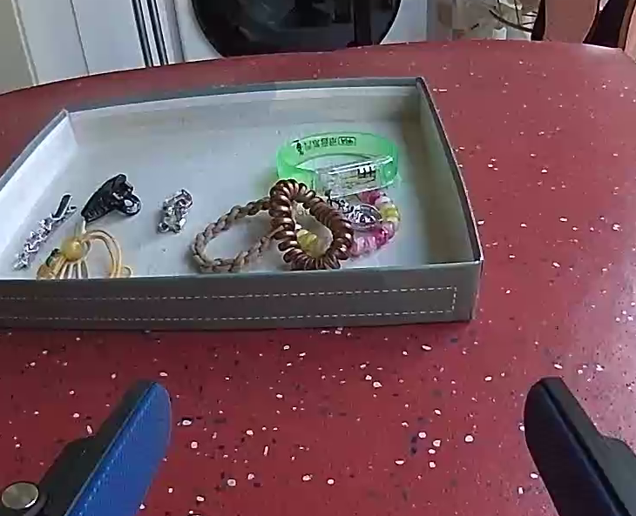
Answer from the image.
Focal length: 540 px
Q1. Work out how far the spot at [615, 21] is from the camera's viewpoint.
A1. approximately 769 millimetres

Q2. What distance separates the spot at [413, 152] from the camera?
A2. approximately 350 millimetres

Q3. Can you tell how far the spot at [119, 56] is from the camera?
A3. approximately 1222 millimetres

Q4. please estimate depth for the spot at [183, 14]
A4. approximately 1154 millimetres

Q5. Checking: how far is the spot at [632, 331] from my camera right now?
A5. approximately 223 millimetres

